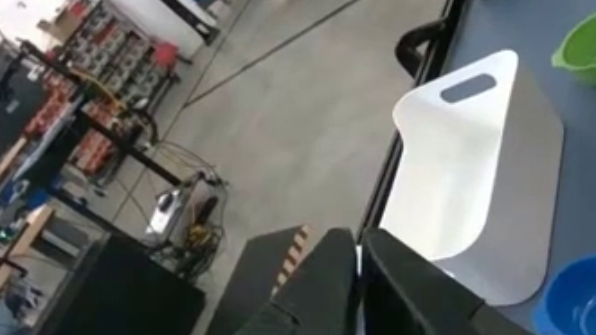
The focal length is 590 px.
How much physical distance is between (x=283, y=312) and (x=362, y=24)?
3.779 meters

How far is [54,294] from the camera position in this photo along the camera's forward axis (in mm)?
2672

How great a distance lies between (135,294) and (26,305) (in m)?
0.554

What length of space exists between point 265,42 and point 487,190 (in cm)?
501.2

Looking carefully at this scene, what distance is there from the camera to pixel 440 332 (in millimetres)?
67

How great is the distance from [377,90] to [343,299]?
3010 mm

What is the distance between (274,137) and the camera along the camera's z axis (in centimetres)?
371.1

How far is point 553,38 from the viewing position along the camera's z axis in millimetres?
578

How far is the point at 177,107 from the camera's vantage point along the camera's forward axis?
589.3 centimetres

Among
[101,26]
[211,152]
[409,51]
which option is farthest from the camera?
[101,26]

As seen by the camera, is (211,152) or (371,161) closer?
(371,161)

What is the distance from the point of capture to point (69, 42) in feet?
17.555

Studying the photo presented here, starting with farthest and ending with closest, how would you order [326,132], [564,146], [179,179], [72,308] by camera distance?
[179,179]
[326,132]
[72,308]
[564,146]

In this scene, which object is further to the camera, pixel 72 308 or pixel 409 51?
pixel 72 308

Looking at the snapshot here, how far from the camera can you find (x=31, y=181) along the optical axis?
3452 millimetres

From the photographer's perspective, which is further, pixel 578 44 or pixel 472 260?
pixel 578 44

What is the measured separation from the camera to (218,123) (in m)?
4.872

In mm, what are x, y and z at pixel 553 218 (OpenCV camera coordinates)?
(195, 39, 443)

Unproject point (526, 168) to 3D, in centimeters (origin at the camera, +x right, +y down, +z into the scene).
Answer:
(16.9, 0.1, 42.8)

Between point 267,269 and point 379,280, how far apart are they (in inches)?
103.98

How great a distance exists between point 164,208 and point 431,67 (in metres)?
3.221

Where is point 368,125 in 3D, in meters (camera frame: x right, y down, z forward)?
(0.348, -0.211, 2.883)

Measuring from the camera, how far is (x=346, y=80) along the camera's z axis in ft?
11.182
